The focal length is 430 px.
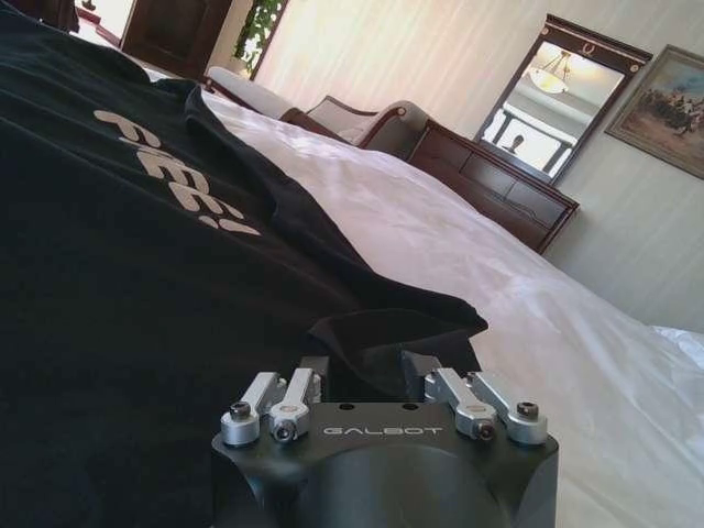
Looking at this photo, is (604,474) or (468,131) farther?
(468,131)

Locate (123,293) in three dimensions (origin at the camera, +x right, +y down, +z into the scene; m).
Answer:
(-0.098, 0.012, 0.188)

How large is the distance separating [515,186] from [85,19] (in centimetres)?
429.5

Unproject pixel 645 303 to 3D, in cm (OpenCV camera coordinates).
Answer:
(203.3, 25.0, 291.3)

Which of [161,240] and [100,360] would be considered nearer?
[100,360]

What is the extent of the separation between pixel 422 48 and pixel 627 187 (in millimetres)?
1904

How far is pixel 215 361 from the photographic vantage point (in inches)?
7.33

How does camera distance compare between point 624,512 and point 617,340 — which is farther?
point 617,340

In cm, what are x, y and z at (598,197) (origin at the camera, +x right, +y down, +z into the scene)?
(177.1, -48.5, 300.9)

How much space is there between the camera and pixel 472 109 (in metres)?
3.38

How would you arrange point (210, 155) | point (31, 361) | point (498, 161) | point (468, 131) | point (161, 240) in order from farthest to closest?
point (468, 131), point (498, 161), point (210, 155), point (161, 240), point (31, 361)

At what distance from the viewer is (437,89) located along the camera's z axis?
3.51 m

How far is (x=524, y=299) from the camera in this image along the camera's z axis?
59.8 cm

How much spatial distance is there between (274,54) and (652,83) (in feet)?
10.57

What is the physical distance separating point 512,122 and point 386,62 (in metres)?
1.23

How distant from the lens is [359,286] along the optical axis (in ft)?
1.11

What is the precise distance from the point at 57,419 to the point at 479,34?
3.85 metres

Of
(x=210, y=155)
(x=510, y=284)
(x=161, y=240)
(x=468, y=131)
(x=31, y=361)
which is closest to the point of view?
(x=31, y=361)

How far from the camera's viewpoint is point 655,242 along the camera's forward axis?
2.87 m

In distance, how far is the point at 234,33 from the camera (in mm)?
4797

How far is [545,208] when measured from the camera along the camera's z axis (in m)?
2.74

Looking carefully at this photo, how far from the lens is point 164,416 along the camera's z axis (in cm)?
14.9

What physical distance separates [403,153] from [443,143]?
42.1cm
